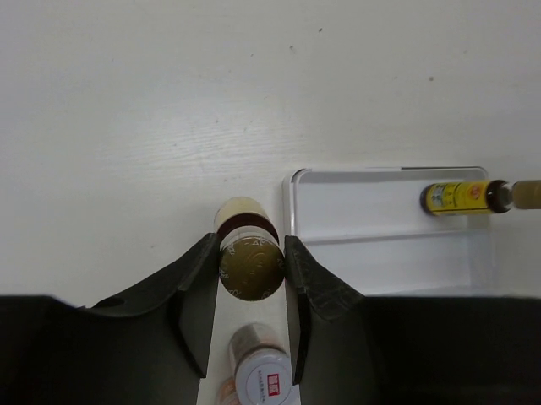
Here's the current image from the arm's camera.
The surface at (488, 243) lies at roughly 47.7 centimeters from the camera.
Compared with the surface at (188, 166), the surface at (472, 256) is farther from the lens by 6.5 centimeters.
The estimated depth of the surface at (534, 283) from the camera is 48.8 centimeters.
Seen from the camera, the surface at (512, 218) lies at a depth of 48.6 centimeters.
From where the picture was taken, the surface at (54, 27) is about 37.9 centimeters away.
